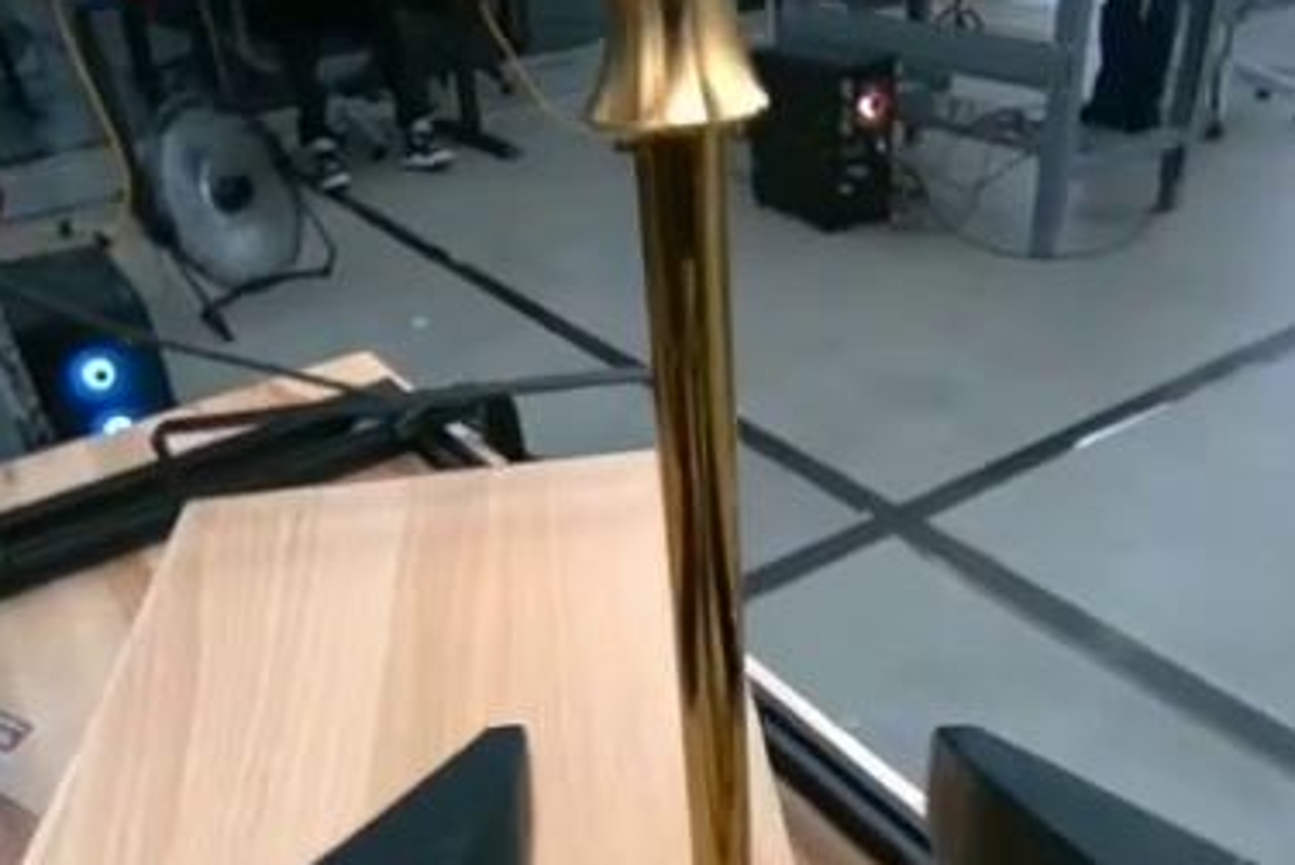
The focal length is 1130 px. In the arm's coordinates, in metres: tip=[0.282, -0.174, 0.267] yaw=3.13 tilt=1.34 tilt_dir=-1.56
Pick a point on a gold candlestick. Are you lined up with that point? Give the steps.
Gold candlestick: at (680, 91)
Spot straight below the gripper: (758, 787)
Error right in the picture ≈ -0.002 m
Error up in the picture ≈ -0.002 m
Picture right, in the arm's axes = (cos(yaw), sin(yaw)) = (cos(3.13), sin(3.13)) = (-1.000, 0.012)
Picture up, in the arm's axes = (-sin(yaw), cos(yaw)) = (-0.012, -1.000)
Move = error right × picture right + error up × picture up = -0.002 × (-1.000, 0.012) + (-0.002) × (-0.012, -1.000) = (0.002, 0.002) m
Target = tip + move = (0.282, -0.174) + (0.002, 0.002) = (0.284, -0.172) m
Length of the move = √(0.002² + 0.002²) = 0.003 m
Lined up (within 0.02 m)? 0.003 < 0.02, so yes
